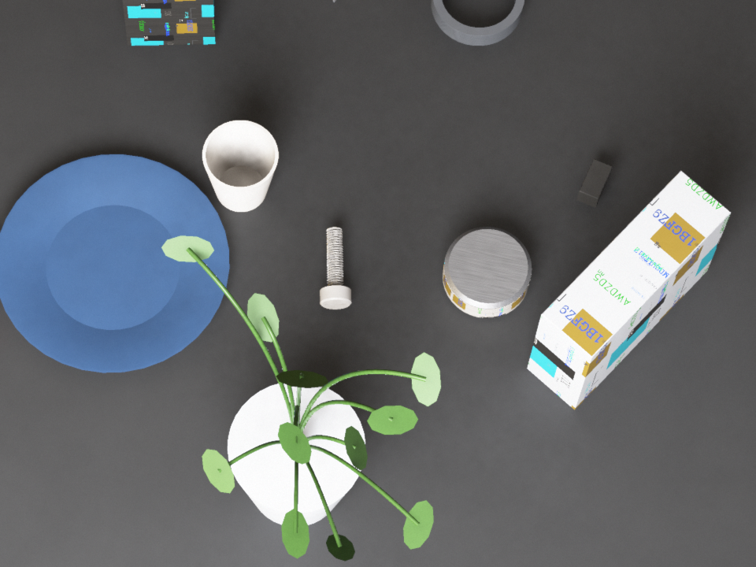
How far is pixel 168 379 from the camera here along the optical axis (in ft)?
8.83

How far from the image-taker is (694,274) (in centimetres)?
270.1

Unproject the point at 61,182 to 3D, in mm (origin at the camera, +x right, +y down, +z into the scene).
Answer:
(-309, -99, 2744)

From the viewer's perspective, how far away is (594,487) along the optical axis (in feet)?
8.76

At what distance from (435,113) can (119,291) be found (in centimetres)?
36.5

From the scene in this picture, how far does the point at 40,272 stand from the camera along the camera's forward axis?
8.924 ft

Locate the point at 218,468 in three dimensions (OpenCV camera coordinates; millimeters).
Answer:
(-139, 162, 2452)

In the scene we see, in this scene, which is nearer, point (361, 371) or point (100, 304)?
point (361, 371)

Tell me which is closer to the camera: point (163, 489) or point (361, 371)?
point (361, 371)

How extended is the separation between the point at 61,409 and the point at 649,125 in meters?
0.65

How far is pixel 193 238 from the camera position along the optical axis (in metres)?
2.36

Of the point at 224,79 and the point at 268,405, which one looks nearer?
the point at 268,405

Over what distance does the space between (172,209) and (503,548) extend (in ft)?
1.52

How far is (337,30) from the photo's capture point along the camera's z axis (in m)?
2.83

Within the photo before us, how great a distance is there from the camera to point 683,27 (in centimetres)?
284.4

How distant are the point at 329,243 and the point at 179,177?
16.3 cm

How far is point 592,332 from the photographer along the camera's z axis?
8.399 ft
